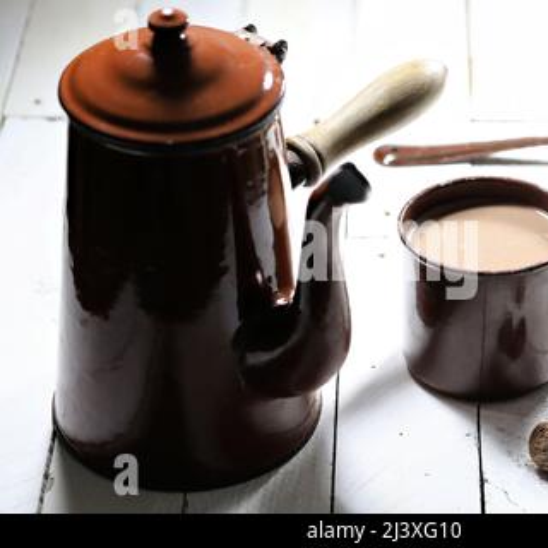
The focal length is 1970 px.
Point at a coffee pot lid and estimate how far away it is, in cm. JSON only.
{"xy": [172, 83], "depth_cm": 81.6}
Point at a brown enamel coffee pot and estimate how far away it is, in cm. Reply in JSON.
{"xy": [206, 252], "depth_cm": 83.7}
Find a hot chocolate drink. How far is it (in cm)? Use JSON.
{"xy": [490, 237], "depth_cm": 93.5}
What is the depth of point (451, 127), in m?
1.132
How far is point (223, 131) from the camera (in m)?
0.808
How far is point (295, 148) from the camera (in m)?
0.884
